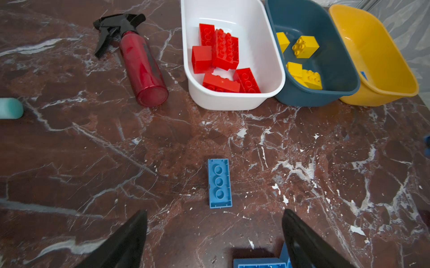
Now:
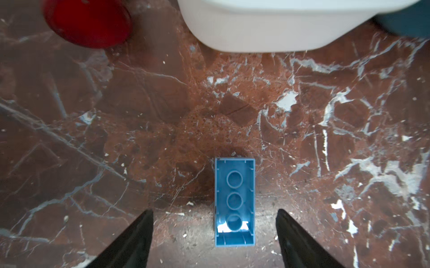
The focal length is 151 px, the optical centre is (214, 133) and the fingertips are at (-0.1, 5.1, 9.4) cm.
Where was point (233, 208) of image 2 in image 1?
[219, 186]
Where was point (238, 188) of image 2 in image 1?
[220, 175]
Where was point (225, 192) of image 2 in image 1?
[214, 177]
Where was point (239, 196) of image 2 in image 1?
[221, 179]
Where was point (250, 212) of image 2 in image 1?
[228, 188]
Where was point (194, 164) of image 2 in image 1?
[195, 165]
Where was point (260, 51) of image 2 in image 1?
[226, 110]
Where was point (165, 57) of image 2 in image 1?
[180, 112]
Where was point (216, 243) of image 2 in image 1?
[211, 207]
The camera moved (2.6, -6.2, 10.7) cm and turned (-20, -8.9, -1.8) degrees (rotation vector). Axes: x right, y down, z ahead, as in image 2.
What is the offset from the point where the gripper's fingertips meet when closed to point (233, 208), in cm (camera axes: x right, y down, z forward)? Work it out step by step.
Match in image 1: (219, 186)
Lens distortion: small
With the camera's turn undone = (219, 186) rotated by (20, 8.9, 1.8) degrees = (241, 132)
Shift in y = 132 − 208 = -76 px
Pixels from centre = 132 − 133 = -1 px
Depth = (focal length × move down − pixels from centre × move ahead) / shift = (151 × (-6.2) − (-1) × 10.7) / (-76) = (-936.2 − (-10.7)) / (-76) = -925.5 / (-76) = 12.2 cm
Right of the camera ≈ 1.6 cm
Down from the camera ≈ 5.7 cm
From the fingertips = (right, down, depth) − fingertips = (1.6, 5.7, 12.2) − (-0.1, 5.1, 9.4) = (1.7, 0.6, 2.8) cm
Would closing now pinch that exact spot? no
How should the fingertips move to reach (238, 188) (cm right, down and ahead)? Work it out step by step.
Match in image 1: (220, 175)
Lens distortion: small
With the camera's turn undone = (220, 175) rotated by (20, 8.9, 1.8) degrees = (243, 122)
Shift in y = 122 − 188 = -66 px
Pixels from centre = 122 − 133 = -11 px
Depth = (focal length × move down − pixels from centre × move ahead) / shift = (151 × (-6.2) − (-11) × 10.7) / (-66) = (-936.2 − (-117.7)) / (-66) = -818.5 / (-66) = 12.4 cm
Right of the camera ≈ 2.0 cm
Down from the camera ≈ 4.3 cm
From the fingertips = (right, down, depth) − fingertips = (2.0, 4.3, 12.4) − (-0.1, 5.1, 9.4) = (2.1, -0.8, 3.0) cm
Would closing now pinch that exact spot? no
